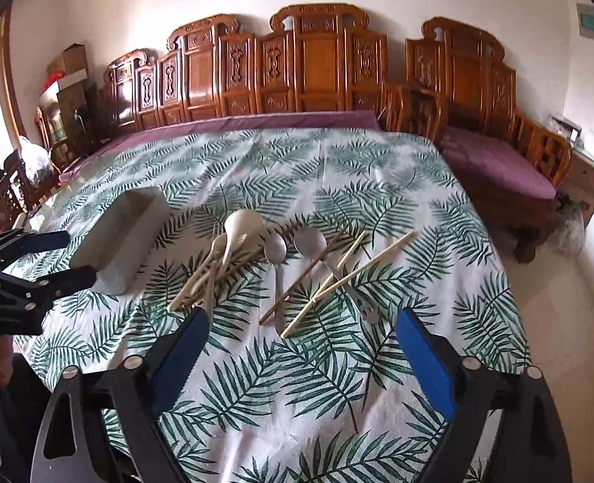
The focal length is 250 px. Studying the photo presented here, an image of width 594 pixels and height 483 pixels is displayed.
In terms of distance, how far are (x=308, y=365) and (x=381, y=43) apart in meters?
1.399

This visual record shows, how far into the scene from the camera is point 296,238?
339mm

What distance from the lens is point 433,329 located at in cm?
23.9

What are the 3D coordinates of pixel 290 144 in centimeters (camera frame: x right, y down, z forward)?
(-1.8, -24.5, 60.9)

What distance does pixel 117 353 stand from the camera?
232 millimetres

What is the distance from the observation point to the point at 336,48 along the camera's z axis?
100.4 cm

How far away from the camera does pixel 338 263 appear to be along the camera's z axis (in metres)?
0.322

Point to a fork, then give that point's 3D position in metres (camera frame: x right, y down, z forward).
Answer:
(209, 297), at (-0.106, 0.067, 0.286)

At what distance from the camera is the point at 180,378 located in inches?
3.17

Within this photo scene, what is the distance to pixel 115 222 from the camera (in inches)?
15.59

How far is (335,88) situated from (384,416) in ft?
4.405

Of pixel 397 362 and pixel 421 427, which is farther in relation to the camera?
pixel 397 362

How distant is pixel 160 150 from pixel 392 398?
2.833ft

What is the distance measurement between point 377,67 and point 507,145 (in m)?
0.799

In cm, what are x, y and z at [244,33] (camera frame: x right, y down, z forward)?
(-30.1, -116.1, 102.7)

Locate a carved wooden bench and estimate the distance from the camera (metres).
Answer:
(315, 69), 1.088 metres

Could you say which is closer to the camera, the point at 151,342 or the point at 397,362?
the point at 397,362

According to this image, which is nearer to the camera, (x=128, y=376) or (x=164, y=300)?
(x=128, y=376)

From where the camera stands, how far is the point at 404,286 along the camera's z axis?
28.6 centimetres
